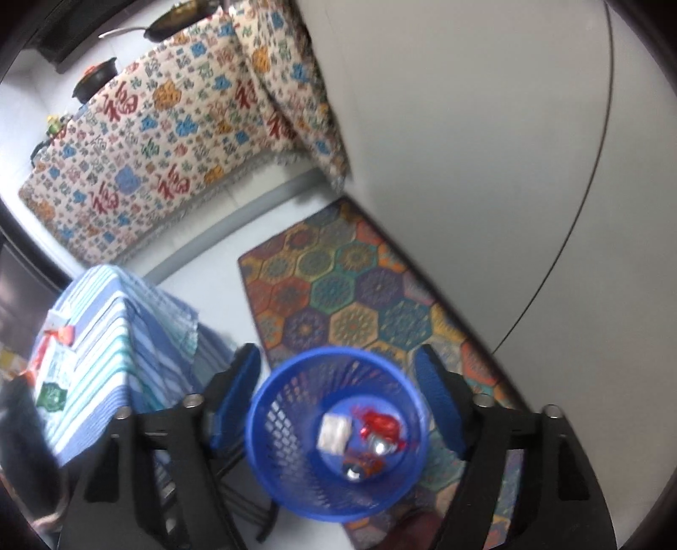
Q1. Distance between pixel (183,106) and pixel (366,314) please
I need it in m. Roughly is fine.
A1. About 0.84 metres apart.

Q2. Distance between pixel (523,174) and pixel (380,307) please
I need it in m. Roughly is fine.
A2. About 0.52 metres apart.

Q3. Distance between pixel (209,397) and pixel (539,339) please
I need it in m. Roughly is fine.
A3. About 0.39 metres apart.

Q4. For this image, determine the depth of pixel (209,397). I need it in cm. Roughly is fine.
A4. Maybe 7 centimetres.

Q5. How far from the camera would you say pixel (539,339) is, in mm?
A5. Roughly 278 millimetres.

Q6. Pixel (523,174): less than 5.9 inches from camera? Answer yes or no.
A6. No

